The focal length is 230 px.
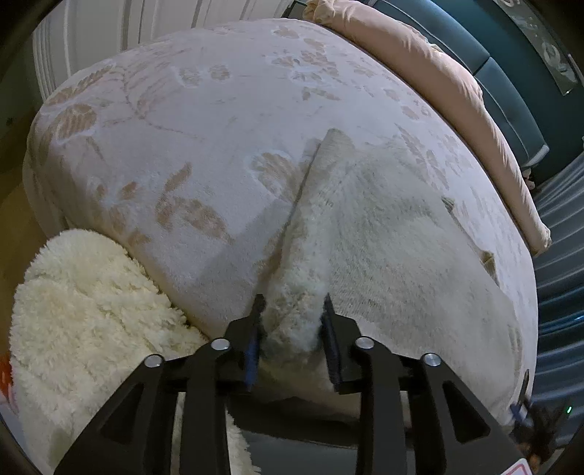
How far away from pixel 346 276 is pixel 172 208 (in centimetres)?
12.5

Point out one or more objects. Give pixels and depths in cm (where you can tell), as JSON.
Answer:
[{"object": "shaggy white rug", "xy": [84, 307]}, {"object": "bed", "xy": [204, 121], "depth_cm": 16.2}, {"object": "pink duvet", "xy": [438, 84], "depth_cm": 52.1}, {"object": "fuzzy cream garment", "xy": [383, 249]}]

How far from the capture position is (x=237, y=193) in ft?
0.506

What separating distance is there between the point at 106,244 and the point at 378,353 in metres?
0.162

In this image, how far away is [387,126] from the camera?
30.4cm

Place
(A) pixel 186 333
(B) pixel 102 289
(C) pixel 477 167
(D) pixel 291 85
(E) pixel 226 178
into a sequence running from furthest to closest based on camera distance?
(C) pixel 477 167, (D) pixel 291 85, (E) pixel 226 178, (A) pixel 186 333, (B) pixel 102 289

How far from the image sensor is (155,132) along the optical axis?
14.1 centimetres

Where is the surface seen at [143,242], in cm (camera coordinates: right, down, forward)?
(-9.6, -0.3, 12.1)

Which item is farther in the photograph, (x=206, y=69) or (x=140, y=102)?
(x=206, y=69)

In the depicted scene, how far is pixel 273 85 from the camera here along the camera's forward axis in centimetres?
21.7

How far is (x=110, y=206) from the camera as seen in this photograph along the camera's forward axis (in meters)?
0.115

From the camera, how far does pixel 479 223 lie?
0.356 metres

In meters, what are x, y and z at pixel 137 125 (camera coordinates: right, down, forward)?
(-0.133, -0.103, 0.136)

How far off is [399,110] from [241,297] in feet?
1.553

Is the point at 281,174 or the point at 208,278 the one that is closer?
the point at 208,278

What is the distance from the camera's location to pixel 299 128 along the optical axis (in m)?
0.203

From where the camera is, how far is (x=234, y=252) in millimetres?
141
